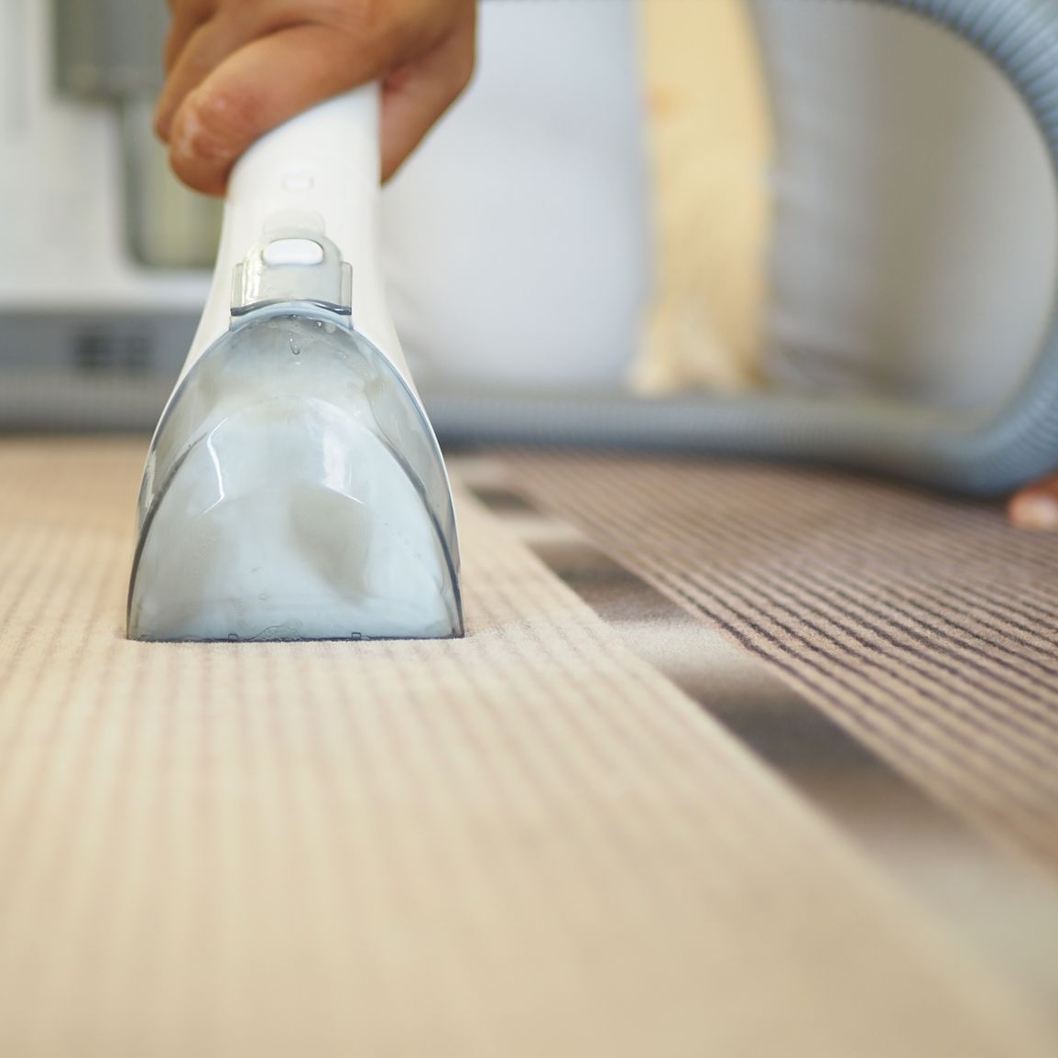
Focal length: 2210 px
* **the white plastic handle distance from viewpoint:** 29 in.
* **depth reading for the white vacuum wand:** 26 in.
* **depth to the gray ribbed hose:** 37 in.
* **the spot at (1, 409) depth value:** 52 in.
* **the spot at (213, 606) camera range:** 27 in.
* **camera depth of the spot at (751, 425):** 48 in.
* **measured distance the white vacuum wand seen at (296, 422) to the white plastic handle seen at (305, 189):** 4 in.
